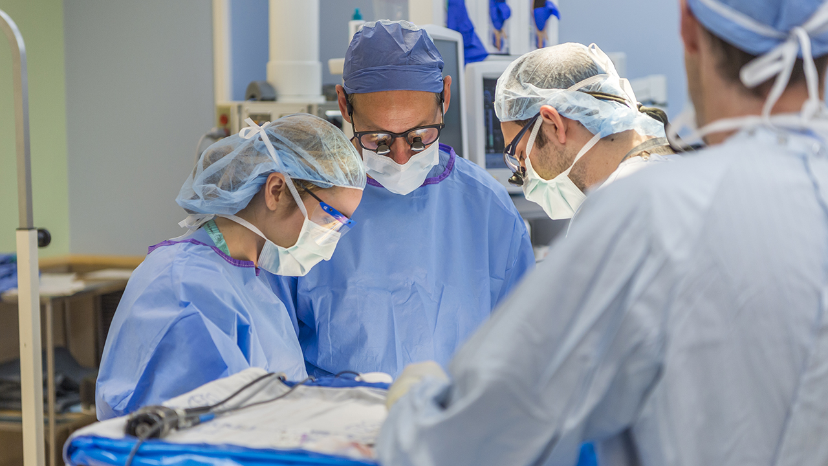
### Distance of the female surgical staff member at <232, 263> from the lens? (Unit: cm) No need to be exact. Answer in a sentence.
The estimated depth of the female surgical staff member at <232, 263> from the camera is 133 cm.

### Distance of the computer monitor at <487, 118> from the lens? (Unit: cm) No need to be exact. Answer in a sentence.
The estimated depth of the computer monitor at <487, 118> from the camera is 200 cm.

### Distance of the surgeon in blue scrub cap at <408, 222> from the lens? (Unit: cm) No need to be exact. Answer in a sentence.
The estimated depth of the surgeon in blue scrub cap at <408, 222> from the camera is 149 cm.

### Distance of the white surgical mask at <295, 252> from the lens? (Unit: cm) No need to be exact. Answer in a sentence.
The estimated depth of the white surgical mask at <295, 252> from the camera is 139 cm.

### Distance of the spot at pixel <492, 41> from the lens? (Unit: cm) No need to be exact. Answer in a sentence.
The estimated depth of the spot at pixel <492, 41> from the camera is 205 cm.

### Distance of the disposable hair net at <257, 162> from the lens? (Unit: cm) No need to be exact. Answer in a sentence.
The estimated depth of the disposable hair net at <257, 162> from the camera is 134 cm.

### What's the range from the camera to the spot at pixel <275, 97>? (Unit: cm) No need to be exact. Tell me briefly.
The spot at pixel <275, 97> sits 237 cm from the camera.

